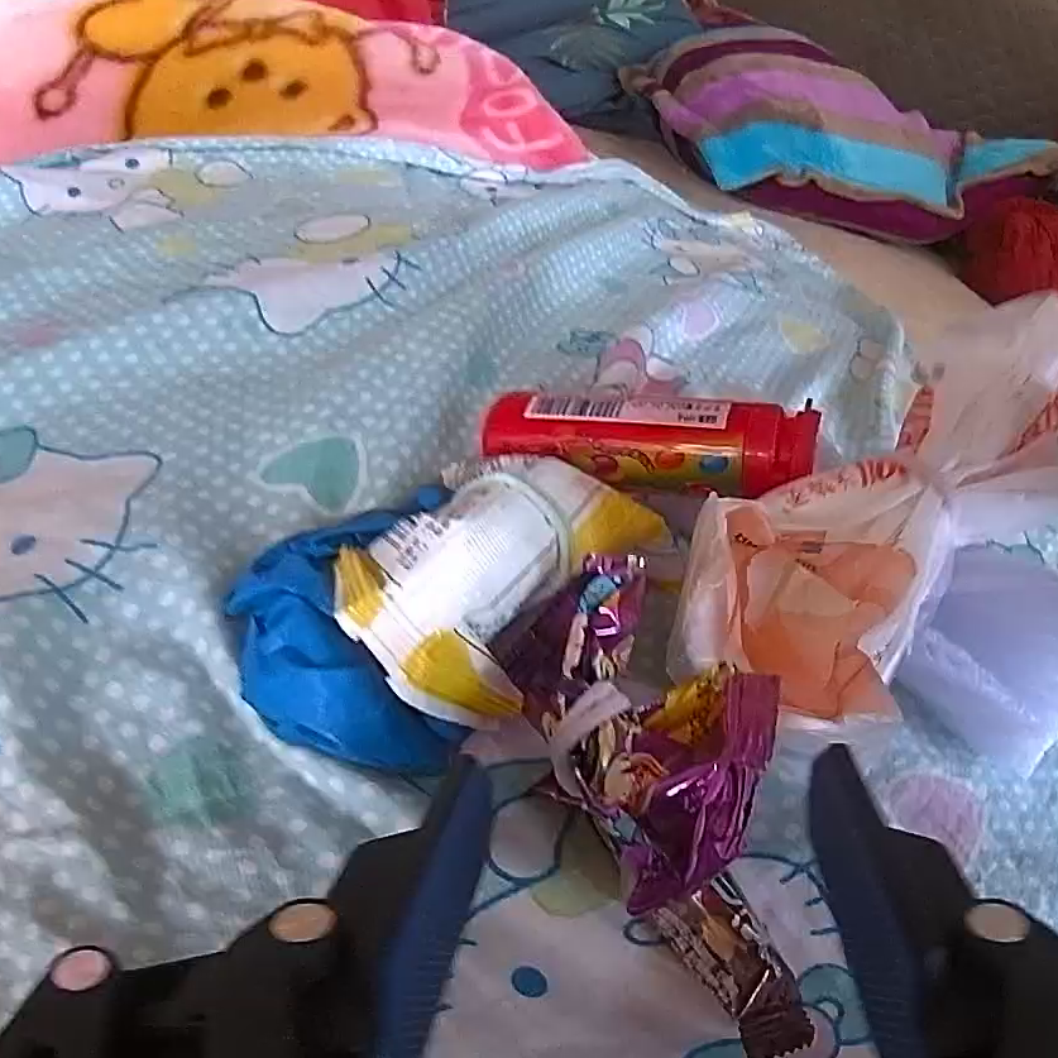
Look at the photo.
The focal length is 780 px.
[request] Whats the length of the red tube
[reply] 3.7 inches.
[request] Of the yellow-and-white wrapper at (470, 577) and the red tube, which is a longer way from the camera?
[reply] The red tube.
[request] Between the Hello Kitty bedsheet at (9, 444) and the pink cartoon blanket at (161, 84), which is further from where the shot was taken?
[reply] The pink cartoon blanket.
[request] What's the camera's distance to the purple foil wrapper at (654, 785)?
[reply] 4.9 inches.
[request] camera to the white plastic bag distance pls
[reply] 6.5 inches.
